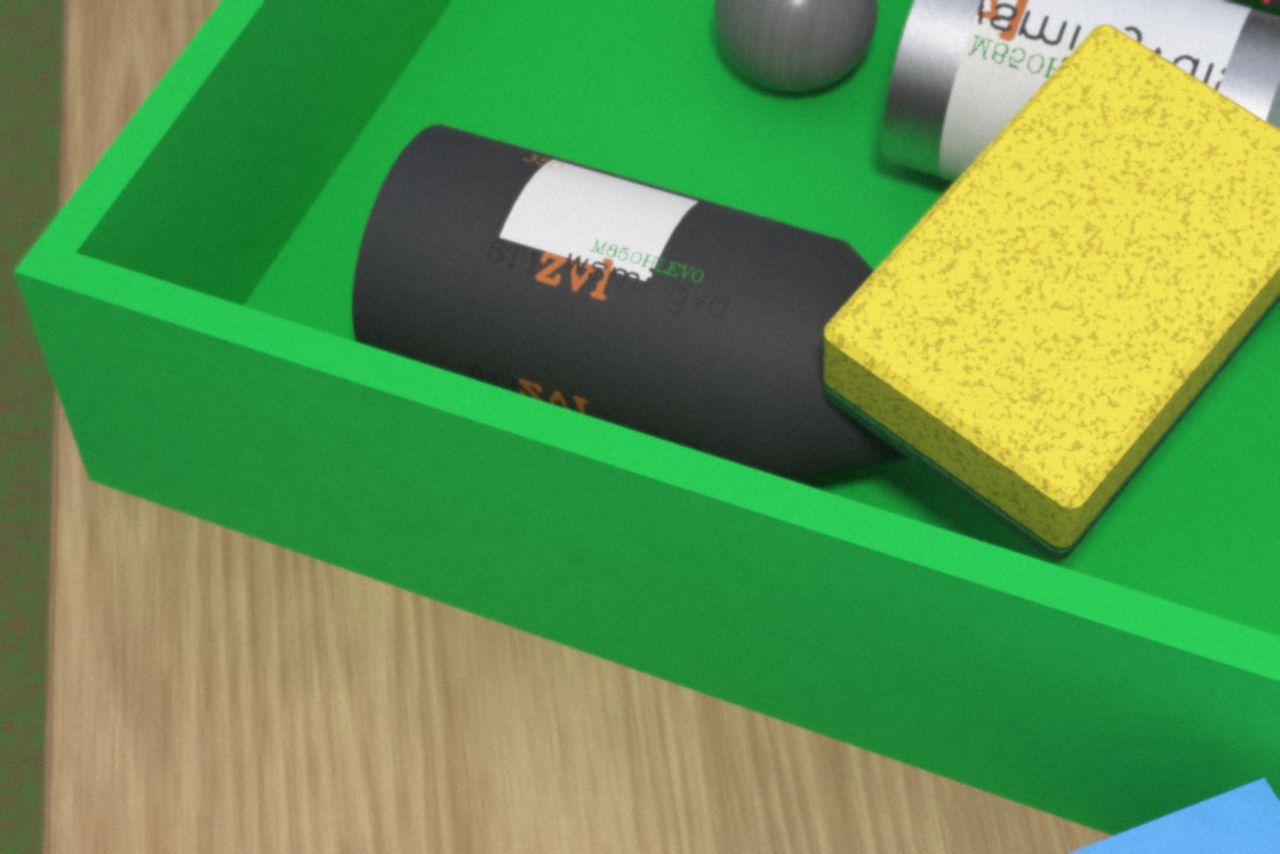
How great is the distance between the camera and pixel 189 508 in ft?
1.846

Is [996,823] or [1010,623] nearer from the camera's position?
[1010,623]

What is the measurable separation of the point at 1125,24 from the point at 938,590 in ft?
0.560

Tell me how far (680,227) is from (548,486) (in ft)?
0.245

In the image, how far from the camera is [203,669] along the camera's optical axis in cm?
53.9

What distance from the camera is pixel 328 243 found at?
0.613 meters

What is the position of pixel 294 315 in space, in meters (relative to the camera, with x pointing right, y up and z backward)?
(-0.086, 0.028, -0.598)

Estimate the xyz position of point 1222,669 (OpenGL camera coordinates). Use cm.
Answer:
(10.8, -4.5, -44.6)

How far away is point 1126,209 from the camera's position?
500 mm

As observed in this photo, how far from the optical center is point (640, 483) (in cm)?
47.7

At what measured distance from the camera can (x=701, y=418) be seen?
20.74 inches

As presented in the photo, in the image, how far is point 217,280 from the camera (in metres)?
0.583

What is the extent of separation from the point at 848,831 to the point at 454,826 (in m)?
0.084

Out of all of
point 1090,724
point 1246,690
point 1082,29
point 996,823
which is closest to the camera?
point 1246,690

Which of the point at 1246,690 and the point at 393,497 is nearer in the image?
the point at 1246,690

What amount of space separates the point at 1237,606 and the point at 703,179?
0.584 feet

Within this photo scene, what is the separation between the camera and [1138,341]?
487 millimetres
